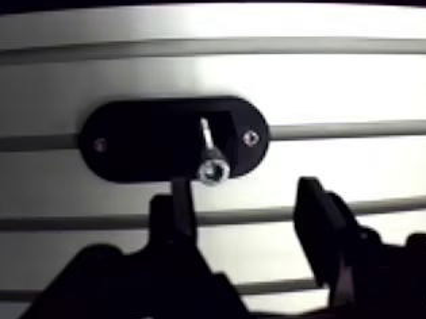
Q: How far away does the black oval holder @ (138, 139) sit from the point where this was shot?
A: 27.9 centimeters or so.
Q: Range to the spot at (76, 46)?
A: Its depth is about 27.6 centimeters.
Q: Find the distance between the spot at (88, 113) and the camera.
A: Around 28.2 centimeters.
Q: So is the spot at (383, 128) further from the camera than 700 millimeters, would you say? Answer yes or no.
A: no
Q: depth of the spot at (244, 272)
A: 31.8 centimeters or so.
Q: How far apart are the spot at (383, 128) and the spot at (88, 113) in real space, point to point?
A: Roughly 17.7 centimeters.
